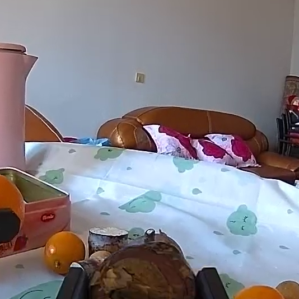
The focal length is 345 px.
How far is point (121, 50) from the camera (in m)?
2.920
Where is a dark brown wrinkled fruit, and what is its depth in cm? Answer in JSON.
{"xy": [142, 295], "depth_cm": 10.2}
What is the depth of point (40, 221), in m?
0.327
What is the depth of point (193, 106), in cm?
351.0
